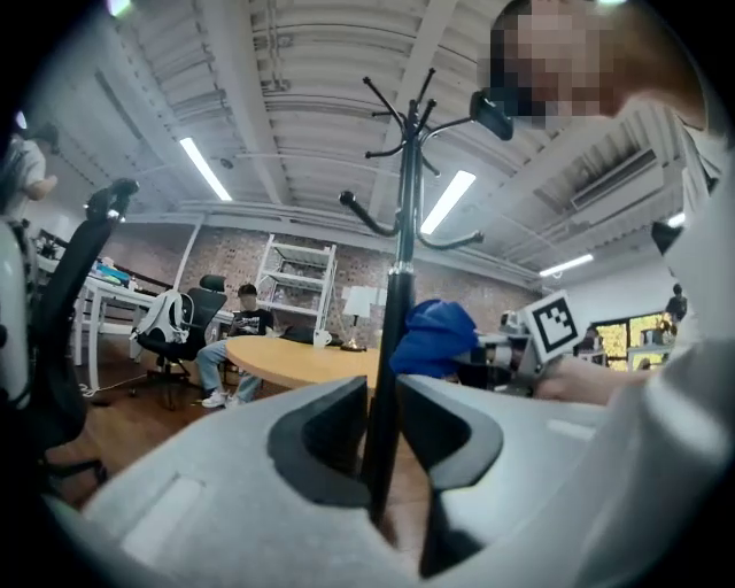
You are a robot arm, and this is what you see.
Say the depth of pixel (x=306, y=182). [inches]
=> around 89.1 in
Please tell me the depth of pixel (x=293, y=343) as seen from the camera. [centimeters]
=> around 82.0 cm
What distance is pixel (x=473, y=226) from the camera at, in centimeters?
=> around 239.8 cm
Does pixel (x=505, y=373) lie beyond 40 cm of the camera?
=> no
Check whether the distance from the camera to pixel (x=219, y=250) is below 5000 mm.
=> yes
